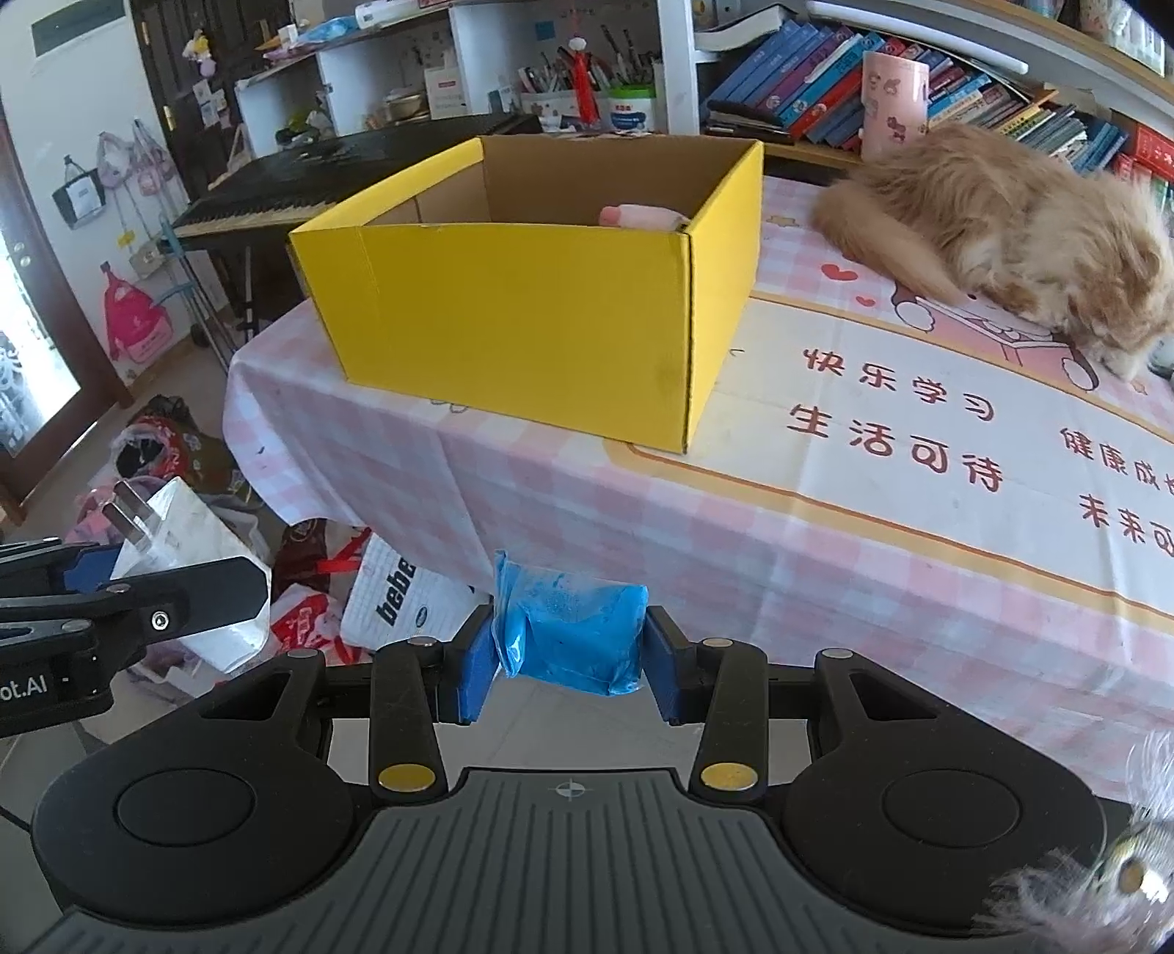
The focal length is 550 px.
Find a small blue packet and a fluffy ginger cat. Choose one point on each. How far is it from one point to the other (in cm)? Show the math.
Small blue packet: pixel (569, 630), depth ~ 12.7 cm
Fluffy ginger cat: pixel (963, 210), depth ~ 36.0 cm
Offset in the image plane ~ 46.9 cm
Depth offset = 36.0 - 12.7 = 23.3 cm
Distance = sqrt(offset in the image plane**2 + depth offset**2) = sqrt(46.9**2 + 23.3**2) = 52.4 cm
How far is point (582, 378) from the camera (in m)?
0.262
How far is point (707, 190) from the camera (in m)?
0.346
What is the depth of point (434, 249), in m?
0.238
